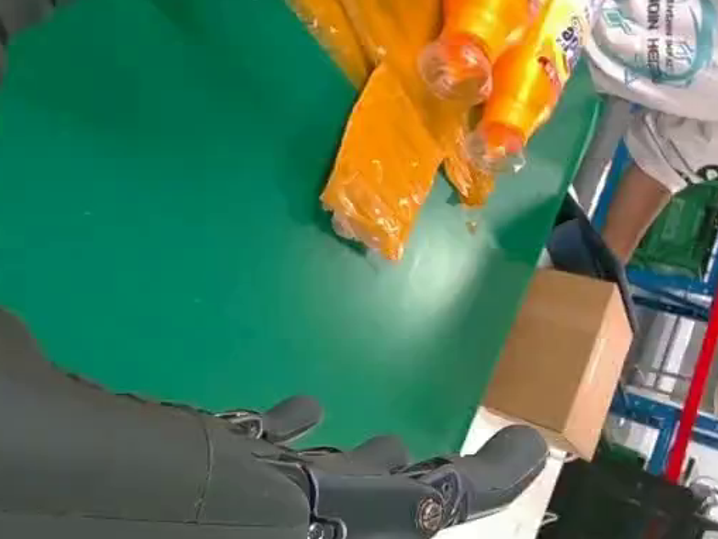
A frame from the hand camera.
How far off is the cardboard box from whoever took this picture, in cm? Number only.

79.1

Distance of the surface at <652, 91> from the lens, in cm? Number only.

83.7

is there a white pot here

Nope

